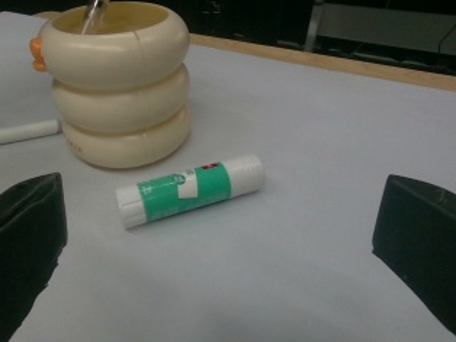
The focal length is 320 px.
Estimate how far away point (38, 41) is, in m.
0.194
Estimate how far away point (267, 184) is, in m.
0.225
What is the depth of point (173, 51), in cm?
19.6
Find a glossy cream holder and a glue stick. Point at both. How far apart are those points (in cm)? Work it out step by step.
Glossy cream holder: pixel (118, 70), depth ≈ 18.4 cm
Glue stick: pixel (156, 199), depth ≈ 18.8 cm
Difference in the image plane ≈ 7.9 cm
Depth difference = 18.8 - 18.4 = 0.4 cm
Total distance = sqrt(difference in the image plane^2 + depth difference^2) = sqrt(7.9^2 + 0.4^2) = 7.9 cm
